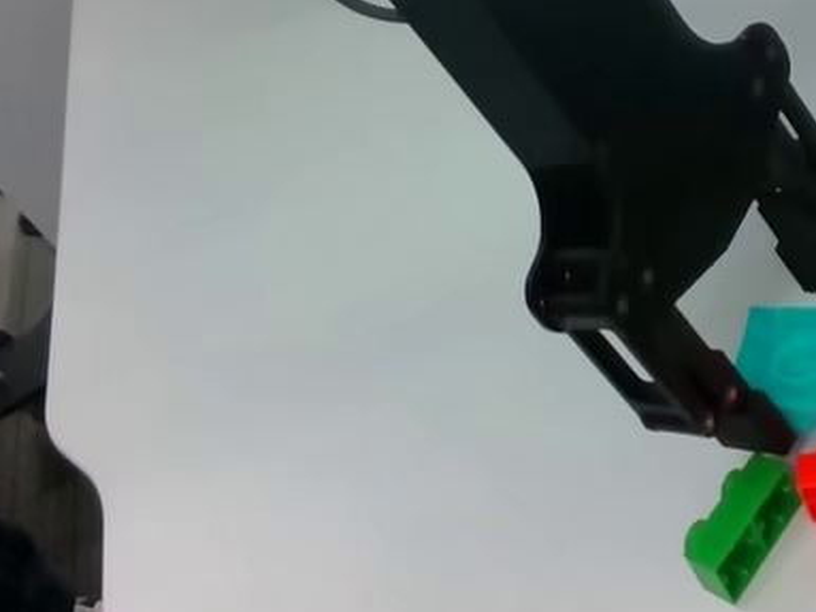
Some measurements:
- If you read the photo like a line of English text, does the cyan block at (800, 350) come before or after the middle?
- After
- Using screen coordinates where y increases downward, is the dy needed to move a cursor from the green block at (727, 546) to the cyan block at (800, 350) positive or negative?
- Negative
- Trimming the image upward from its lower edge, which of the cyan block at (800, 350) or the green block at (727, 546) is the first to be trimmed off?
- The green block
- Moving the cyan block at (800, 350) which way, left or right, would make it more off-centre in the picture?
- Right
